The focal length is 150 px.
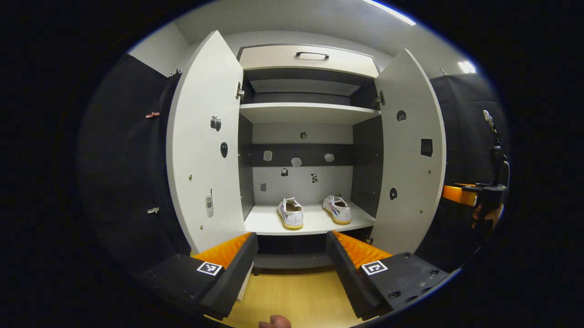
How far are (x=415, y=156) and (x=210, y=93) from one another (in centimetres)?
49.8

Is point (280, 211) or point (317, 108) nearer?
point (317, 108)

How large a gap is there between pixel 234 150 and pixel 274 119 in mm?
282

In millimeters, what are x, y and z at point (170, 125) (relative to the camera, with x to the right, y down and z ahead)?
(-162, -61, 139)

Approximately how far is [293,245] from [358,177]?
469mm

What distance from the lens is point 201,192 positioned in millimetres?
211

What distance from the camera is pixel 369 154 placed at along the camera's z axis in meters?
0.530

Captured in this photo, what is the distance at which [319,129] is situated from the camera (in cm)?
68.8

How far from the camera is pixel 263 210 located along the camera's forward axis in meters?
0.618

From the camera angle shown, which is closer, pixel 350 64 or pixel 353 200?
pixel 350 64

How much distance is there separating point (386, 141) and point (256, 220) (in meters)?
0.569

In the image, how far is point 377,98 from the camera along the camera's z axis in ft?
1.356

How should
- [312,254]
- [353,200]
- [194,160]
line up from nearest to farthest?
[194,160] → [312,254] → [353,200]

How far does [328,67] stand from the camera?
397mm

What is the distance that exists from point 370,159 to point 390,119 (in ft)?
0.686

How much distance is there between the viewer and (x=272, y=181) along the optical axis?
0.702m

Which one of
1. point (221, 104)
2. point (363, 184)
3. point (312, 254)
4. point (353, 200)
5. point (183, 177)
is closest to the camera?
point (183, 177)

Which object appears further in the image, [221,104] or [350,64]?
[350,64]

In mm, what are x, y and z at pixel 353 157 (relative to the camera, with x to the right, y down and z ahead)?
(312, -45, 688)

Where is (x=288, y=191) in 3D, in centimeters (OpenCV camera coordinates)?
(-1.6, 14.6, 71.2)

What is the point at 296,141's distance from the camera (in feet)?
2.258

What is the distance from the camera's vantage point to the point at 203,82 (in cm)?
18.5

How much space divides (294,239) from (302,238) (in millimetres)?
39
